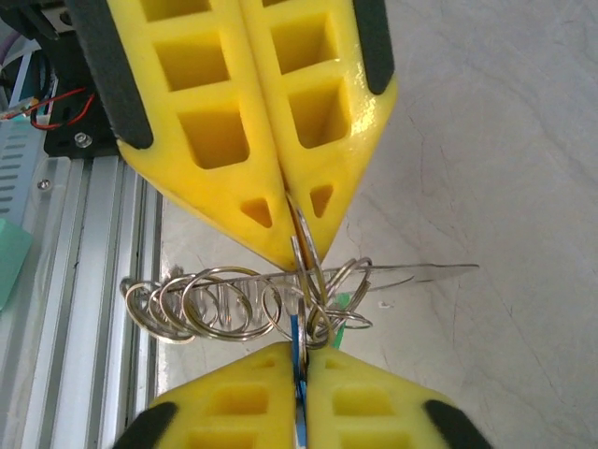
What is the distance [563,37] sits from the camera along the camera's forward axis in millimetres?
399

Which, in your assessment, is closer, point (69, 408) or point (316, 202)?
point (316, 202)

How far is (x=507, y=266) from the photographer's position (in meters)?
0.28

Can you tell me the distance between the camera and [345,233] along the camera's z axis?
292mm

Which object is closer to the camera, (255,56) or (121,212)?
(255,56)

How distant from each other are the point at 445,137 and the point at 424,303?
0.16m

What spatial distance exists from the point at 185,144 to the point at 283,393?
4.8 centimetres

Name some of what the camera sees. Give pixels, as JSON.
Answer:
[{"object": "green key", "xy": [342, 302]}, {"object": "blue key", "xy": [295, 338]}]

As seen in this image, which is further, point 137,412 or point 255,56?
point 137,412

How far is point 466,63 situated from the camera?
0.38m

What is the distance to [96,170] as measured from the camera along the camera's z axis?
317 millimetres

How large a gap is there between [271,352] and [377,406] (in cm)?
2.6

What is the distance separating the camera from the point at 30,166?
0.32m

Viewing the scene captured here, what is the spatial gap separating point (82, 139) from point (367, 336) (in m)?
0.28

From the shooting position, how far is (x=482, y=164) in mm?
323

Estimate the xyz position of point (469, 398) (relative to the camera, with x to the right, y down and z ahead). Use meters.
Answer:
(0.116, 0.114, 0.241)

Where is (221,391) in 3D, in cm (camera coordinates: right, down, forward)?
(-1.4, 3.2, 7.0)

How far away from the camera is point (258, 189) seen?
6.7 centimetres
